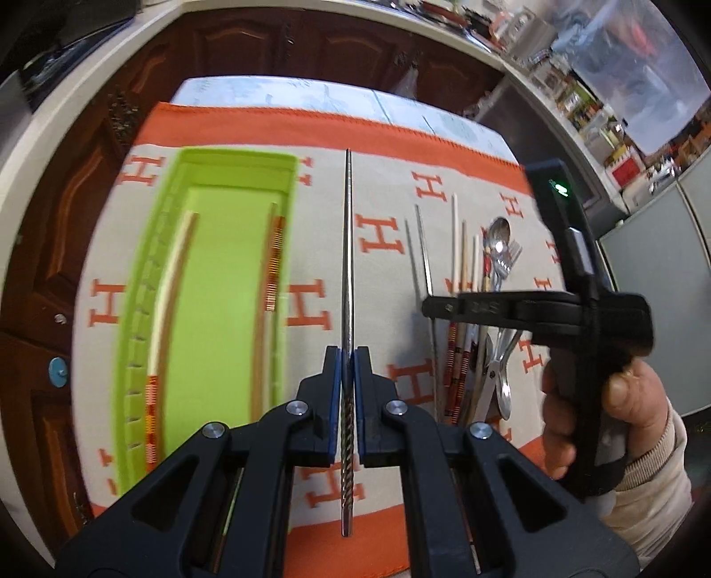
Who's closer to the camera, the surface at [457, 278] or the surface at [247, 181]? Reply in plain English.
The surface at [247, 181], it seems.

What's the depth to the surface at [373, 227]? Roughly is fine. Reply in plain English.
Close to 0.27 m.

Need depth of the surface at [262, 168] from the camera. Roughly is fine. Reply in plain English.
Its depth is about 0.23 m.

Need depth of the surface at [515, 395] from the camera. Roughly is fine. Reply in plain English.
Looks like 0.24 m.

I need to know: is the surface at [148, 134] over 0.4 m from the camera?
no

Is the surface at [481, 384] out past 0.5 m from the camera?
no

